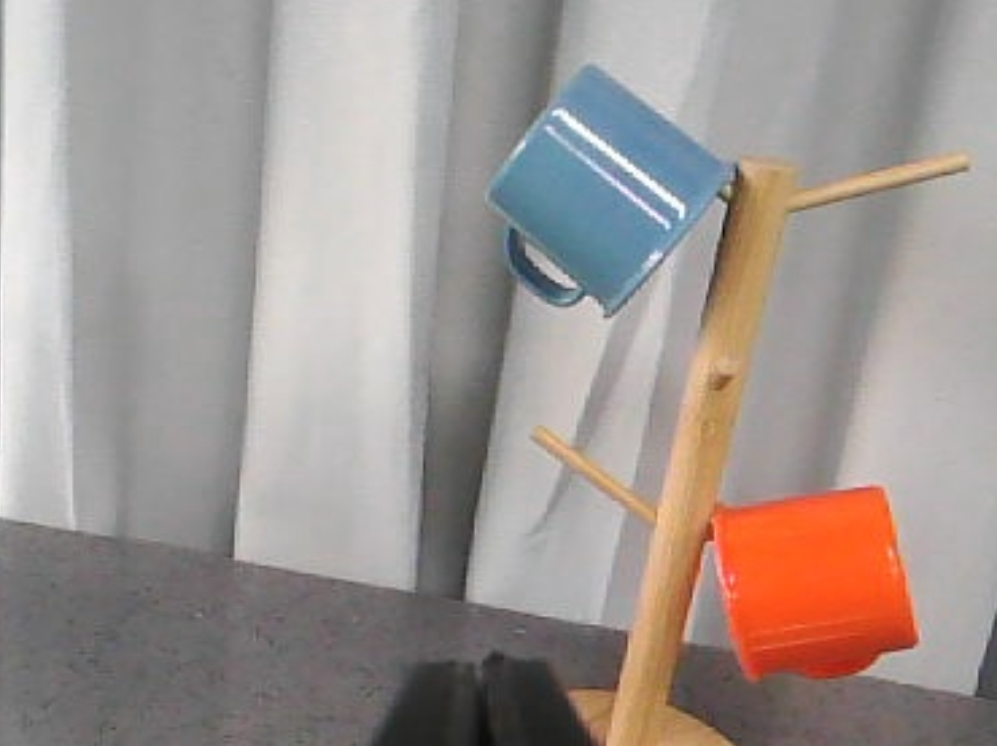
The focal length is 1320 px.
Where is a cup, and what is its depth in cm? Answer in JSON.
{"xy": [604, 184], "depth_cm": 47.1}
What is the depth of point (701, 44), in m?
0.59
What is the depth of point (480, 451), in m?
0.73
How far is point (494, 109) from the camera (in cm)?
65.5
